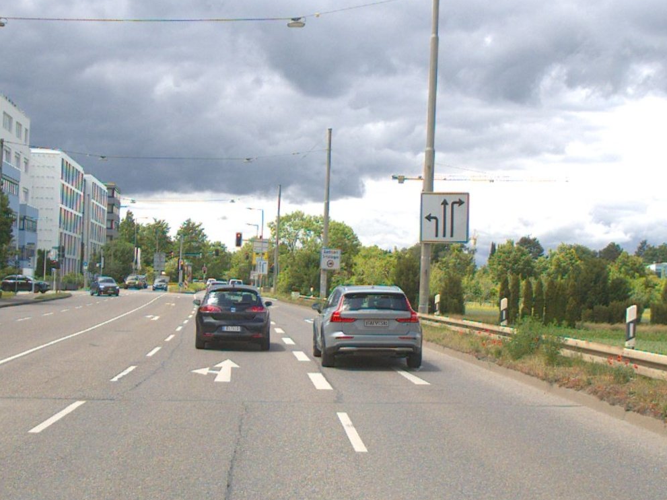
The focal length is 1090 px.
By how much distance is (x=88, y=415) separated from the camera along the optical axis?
12205 millimetres

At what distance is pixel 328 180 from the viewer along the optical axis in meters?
68.5

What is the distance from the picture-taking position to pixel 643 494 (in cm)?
821

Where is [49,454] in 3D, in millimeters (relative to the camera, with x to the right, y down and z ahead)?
(-2496, 1717, 9374)

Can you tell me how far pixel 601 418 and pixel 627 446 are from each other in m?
2.19

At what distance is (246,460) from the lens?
30.8 ft

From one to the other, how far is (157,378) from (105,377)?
32.7 inches

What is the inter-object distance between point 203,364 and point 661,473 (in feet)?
40.5

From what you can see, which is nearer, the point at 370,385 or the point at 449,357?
the point at 370,385

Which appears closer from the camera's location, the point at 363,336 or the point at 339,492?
the point at 339,492

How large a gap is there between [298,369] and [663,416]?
886cm

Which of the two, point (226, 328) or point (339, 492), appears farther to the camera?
point (226, 328)

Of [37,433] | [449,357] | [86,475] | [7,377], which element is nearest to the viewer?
[86,475]

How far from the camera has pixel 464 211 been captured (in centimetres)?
3407

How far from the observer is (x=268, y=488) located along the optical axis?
814cm

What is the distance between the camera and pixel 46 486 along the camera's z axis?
8009mm

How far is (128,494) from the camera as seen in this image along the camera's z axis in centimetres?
771

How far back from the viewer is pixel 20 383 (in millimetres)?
15890

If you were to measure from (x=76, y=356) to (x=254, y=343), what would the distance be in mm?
4578

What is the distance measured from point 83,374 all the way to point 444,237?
1821 centimetres

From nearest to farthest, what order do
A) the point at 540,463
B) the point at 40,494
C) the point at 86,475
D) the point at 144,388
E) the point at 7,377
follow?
the point at 40,494
the point at 86,475
the point at 540,463
the point at 144,388
the point at 7,377

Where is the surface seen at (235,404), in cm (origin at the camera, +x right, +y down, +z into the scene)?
(-125, 187, 1368)

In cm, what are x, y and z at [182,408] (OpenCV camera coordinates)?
(-184, 184, 1310)
